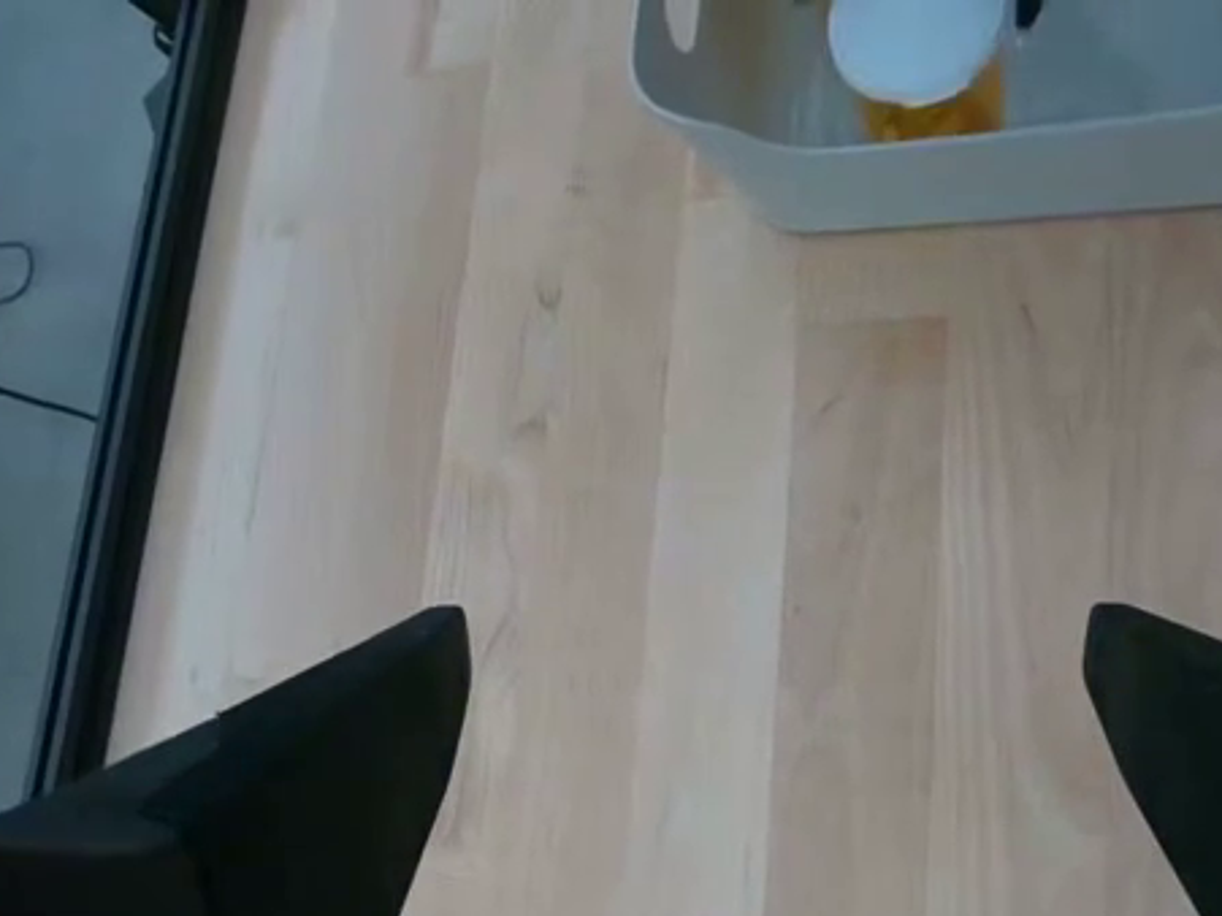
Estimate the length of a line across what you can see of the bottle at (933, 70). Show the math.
Actual size ≈ 4.1 cm
Opposite edges: (838, 70), (1001, 70)
Apparent size = 1001 − 838 = 163 px
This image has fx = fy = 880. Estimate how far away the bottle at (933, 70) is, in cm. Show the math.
Distance from the camera = focal length × actual size / apparent size = 880 × 4.1 / 163 = 22.1 cm
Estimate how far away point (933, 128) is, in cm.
23.5
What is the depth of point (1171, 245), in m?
0.251
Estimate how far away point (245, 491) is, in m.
0.373
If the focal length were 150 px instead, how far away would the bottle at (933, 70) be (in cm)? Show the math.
Distance from the camera = focal length × actual size / apparent size = 150 × 4.1 / 163 = 3.8 cm
